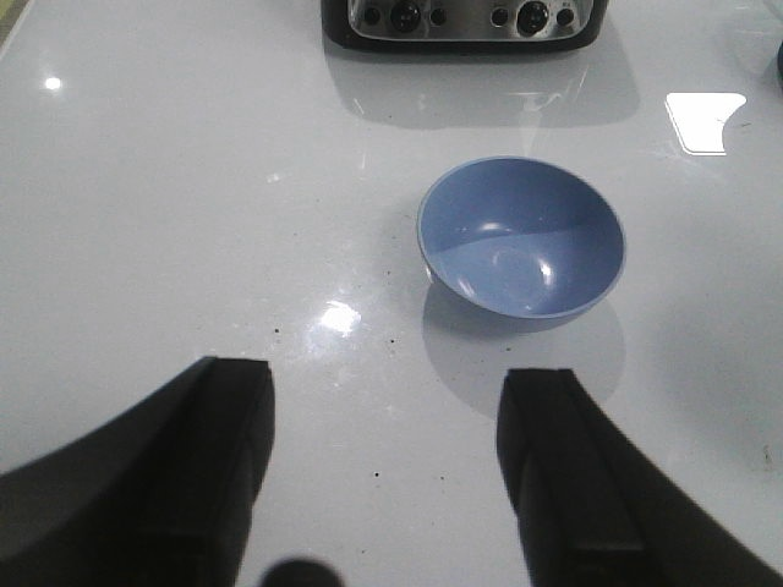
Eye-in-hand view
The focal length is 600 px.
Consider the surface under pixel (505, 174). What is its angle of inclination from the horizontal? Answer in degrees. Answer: 68
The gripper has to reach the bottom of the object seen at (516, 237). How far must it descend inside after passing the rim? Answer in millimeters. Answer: 52
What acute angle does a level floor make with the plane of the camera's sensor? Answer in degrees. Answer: 33
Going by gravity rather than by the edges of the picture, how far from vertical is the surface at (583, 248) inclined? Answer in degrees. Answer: 30
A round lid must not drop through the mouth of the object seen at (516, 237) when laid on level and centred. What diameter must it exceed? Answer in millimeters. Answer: 124
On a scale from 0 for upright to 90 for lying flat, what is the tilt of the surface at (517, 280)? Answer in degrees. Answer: 88
